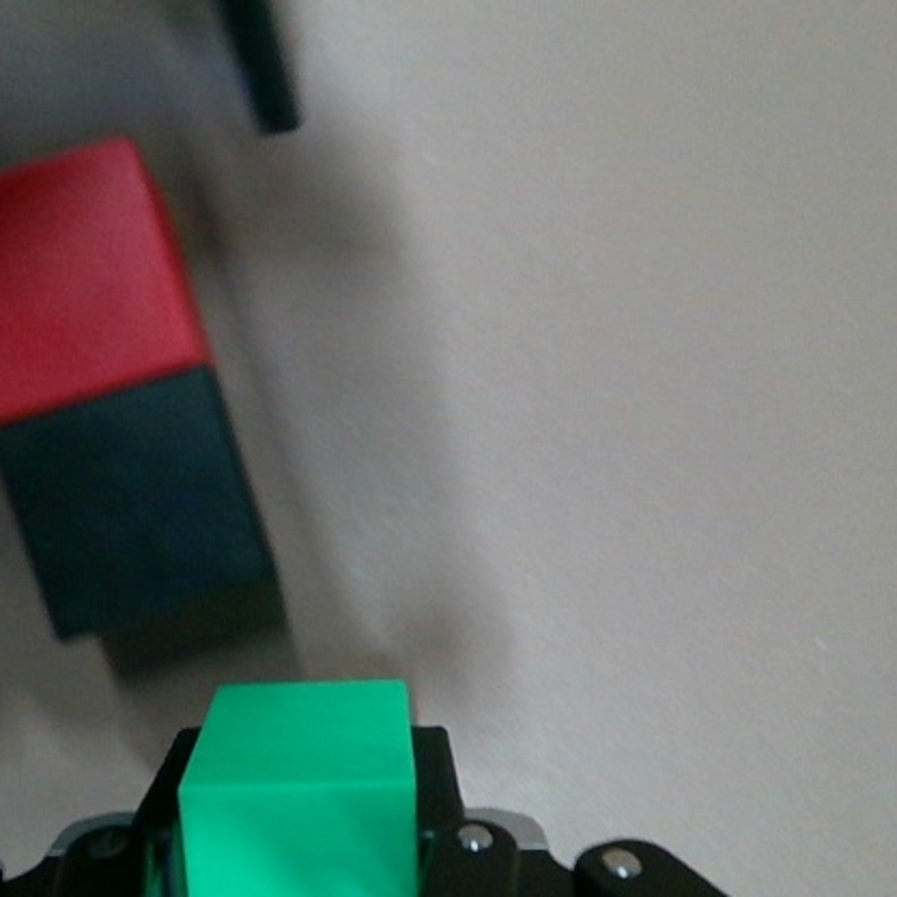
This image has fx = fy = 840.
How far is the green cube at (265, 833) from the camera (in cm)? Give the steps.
Real size ~ 3.3 cm
Edge pixels: (182, 836), (417, 829)
Apparent size = sqrt((417 - 182)**2 + (836 - 829)**2) = 235 px
Depth = focal length * real size / apparent size = 840 * 3.3 / 235 = 11.8 cm
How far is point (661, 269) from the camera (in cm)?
16.9
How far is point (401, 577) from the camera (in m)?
0.16
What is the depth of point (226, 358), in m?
0.16
